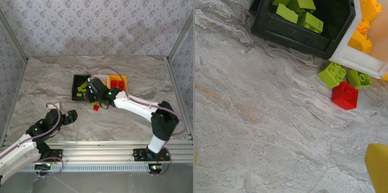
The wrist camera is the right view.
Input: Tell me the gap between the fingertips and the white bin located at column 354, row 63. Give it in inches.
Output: around 8.6in
